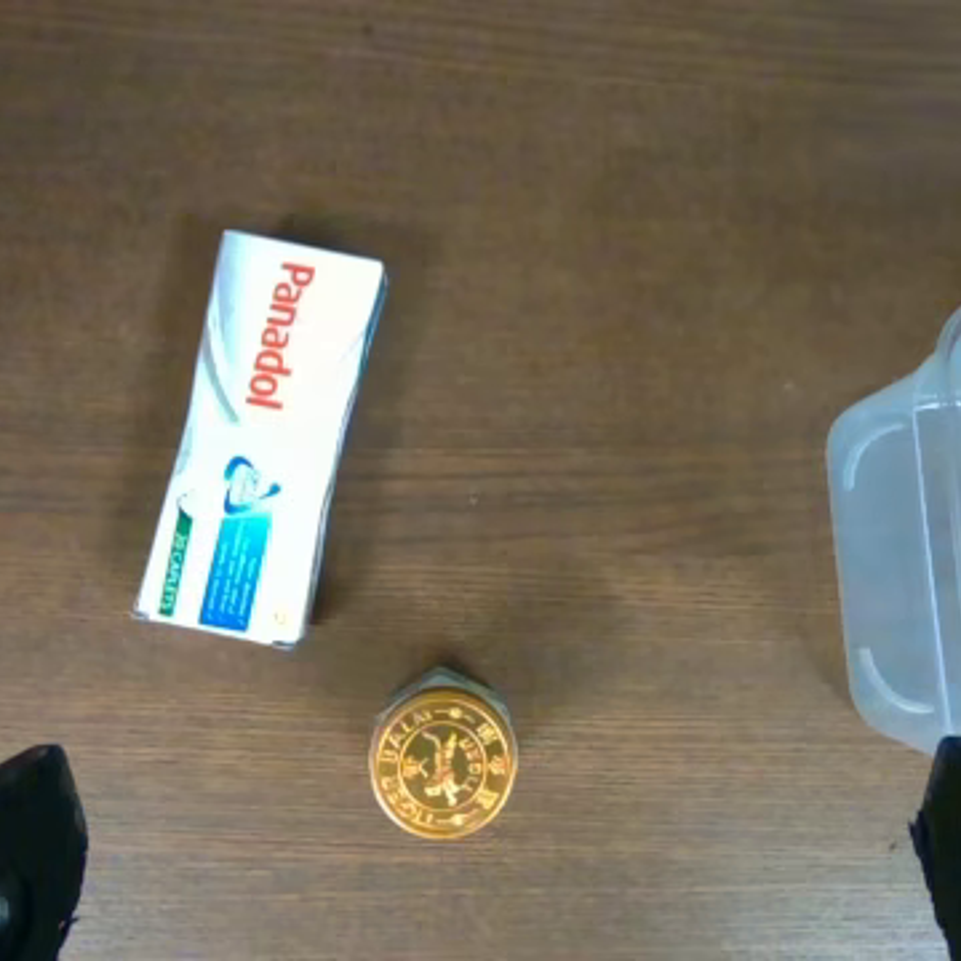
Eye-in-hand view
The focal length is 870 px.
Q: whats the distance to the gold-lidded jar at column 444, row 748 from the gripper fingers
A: 142 mm
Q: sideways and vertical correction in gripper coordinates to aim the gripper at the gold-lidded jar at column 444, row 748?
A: left: 17 mm / down: 93 mm
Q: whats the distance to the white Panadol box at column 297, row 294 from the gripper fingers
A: 205 mm
